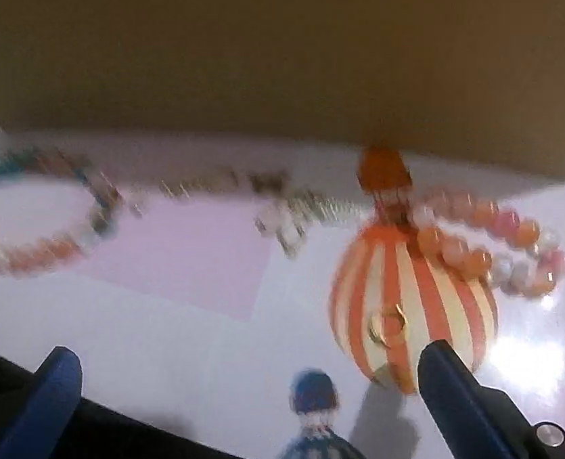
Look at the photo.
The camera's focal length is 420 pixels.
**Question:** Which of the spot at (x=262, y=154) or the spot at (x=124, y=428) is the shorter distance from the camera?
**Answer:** The spot at (x=124, y=428)

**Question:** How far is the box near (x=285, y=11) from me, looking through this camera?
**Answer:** 108 mm

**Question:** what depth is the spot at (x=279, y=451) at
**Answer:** 117 mm

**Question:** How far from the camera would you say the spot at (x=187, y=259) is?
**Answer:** 150 mm

